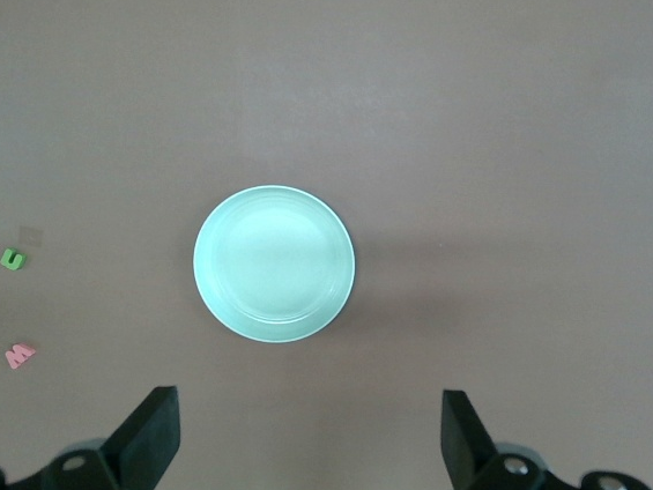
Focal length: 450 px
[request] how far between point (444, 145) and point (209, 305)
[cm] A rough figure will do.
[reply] 35
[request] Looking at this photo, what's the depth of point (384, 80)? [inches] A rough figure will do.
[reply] 21
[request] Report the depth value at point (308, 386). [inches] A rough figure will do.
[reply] 24
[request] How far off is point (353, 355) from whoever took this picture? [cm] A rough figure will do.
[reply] 60
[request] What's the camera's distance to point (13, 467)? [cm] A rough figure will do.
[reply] 64
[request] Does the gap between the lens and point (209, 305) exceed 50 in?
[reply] No
